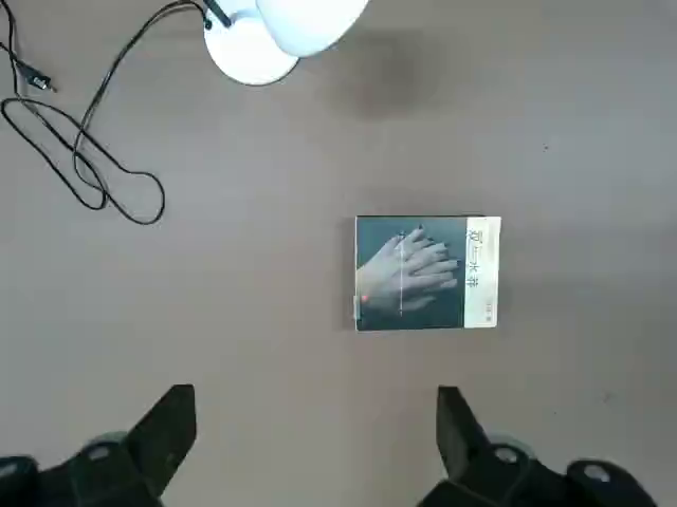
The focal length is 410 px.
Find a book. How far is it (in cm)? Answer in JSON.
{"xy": [426, 269], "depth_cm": 59.4}
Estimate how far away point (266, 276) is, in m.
0.620
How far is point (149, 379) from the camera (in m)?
0.642
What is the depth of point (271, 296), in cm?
62.4
